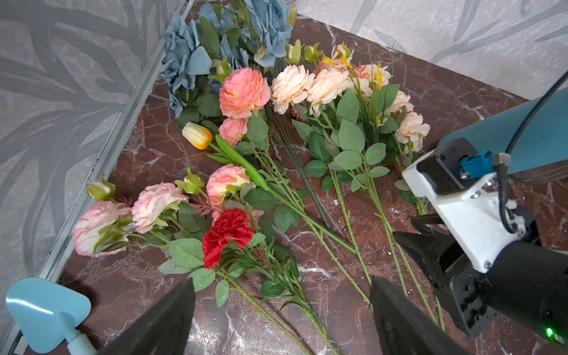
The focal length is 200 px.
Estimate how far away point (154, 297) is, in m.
0.29
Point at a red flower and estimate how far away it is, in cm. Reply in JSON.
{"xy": [231, 226], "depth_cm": 23.9}
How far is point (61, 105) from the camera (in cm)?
28.7
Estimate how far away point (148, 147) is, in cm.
33.3
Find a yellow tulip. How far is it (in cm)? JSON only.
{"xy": [196, 133], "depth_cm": 30.2}
